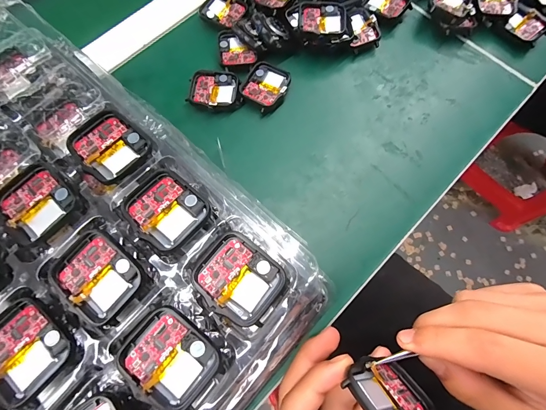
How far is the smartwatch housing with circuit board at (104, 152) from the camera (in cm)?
18.0
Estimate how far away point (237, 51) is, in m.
0.279
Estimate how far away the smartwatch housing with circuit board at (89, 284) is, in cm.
15.7
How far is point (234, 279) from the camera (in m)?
0.155
